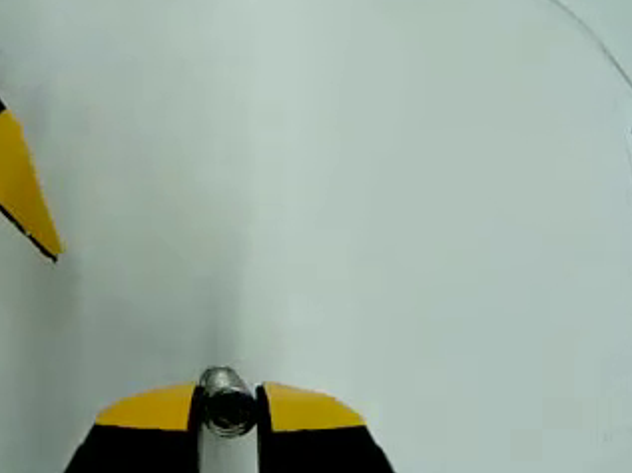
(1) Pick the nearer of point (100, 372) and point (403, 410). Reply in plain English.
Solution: It looks like point (100, 372) is nearer.
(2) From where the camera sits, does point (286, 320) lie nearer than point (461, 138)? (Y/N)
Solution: Y
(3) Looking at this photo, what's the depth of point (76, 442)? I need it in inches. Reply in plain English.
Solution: The camera is 5.8in from point (76, 442).
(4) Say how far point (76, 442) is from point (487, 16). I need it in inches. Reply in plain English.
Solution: Close to 14.7in.
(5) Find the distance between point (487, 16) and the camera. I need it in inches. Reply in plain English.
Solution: Estimated at 10.9in.
